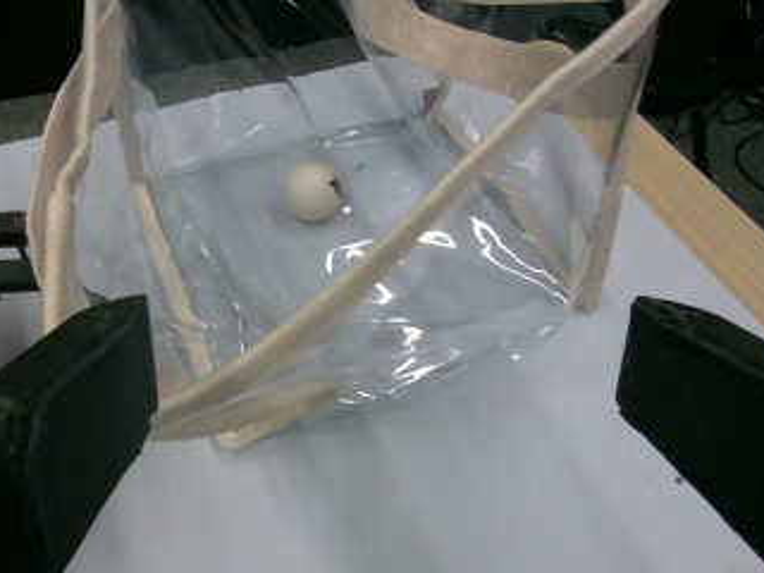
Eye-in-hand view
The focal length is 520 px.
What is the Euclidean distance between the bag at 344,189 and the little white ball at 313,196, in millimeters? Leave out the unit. 27
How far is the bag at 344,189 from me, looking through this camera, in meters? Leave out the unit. 0.377
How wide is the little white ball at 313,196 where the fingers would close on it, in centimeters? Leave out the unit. 3.9
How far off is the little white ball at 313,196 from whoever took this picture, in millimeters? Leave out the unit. 364
